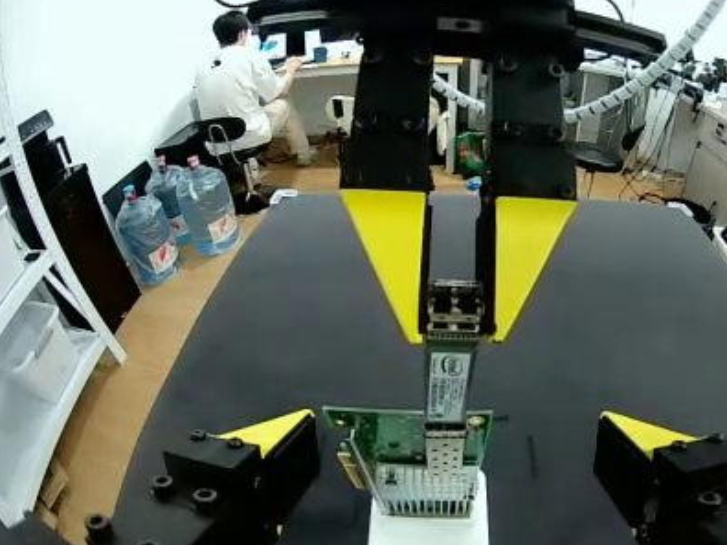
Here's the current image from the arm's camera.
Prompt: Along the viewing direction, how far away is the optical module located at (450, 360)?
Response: 11.1 centimeters.

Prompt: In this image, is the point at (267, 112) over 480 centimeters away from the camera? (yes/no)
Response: No.

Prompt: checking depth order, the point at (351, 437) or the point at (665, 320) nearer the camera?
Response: The point at (351, 437).

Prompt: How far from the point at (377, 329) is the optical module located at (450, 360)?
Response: 26.7 centimeters.

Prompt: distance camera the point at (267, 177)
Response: 262.6 centimeters.

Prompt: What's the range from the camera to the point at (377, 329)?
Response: 37.7 centimeters.

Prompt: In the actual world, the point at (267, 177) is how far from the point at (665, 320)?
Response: 262.1 centimeters.

